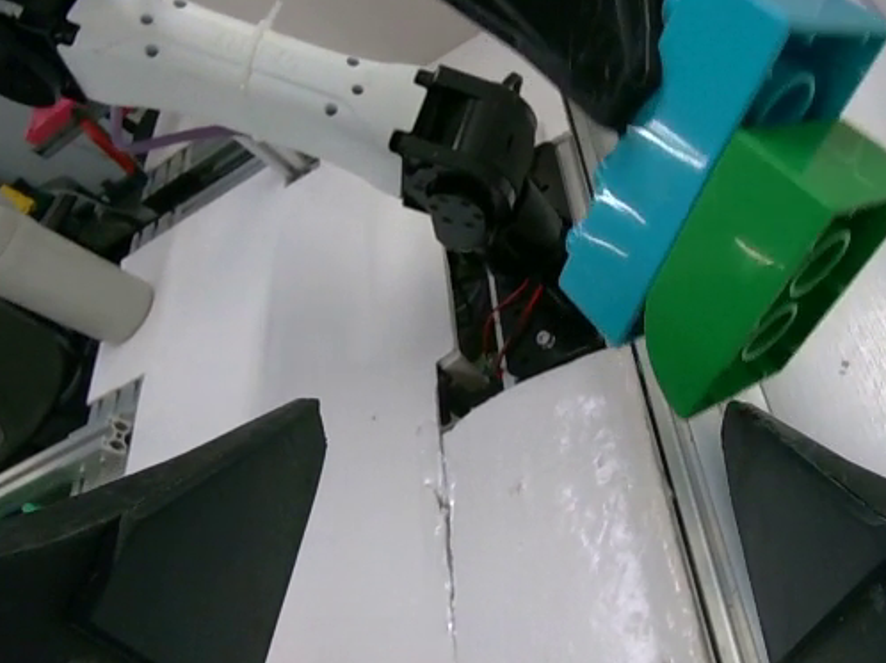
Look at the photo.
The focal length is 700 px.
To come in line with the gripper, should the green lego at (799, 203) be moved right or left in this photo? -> left
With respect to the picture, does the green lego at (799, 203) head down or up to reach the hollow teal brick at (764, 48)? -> up
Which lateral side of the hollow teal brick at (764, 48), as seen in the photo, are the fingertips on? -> left
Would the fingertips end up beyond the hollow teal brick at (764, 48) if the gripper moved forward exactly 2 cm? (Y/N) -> Y
